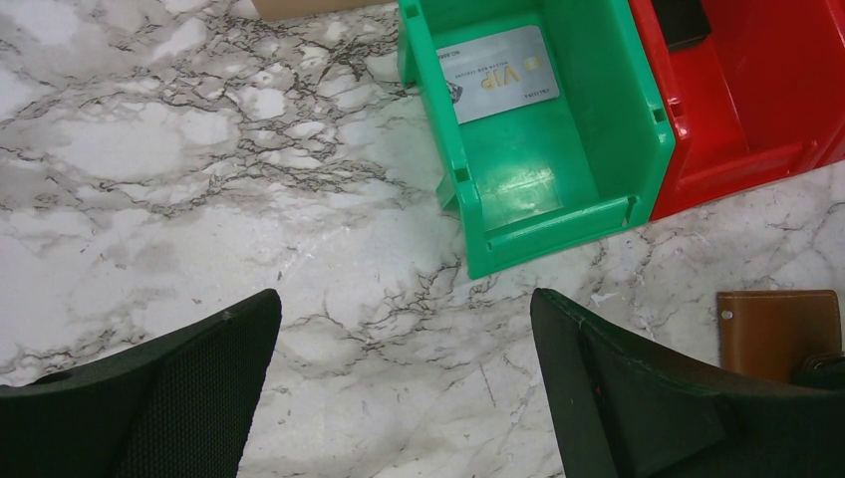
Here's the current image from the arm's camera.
Which side of the frame, left or right, holds the red bin @ (752, 85)?
Answer:
Right.
Which sideways error, right or left from the camera's view, does the pale credit card @ (497, 67) have when the gripper is the reference?
Answer:
Right.
From the wrist camera's view, if the gripper slides left, is it moving toward or away from the pale credit card @ (497, 67)?
Answer:
Away from.
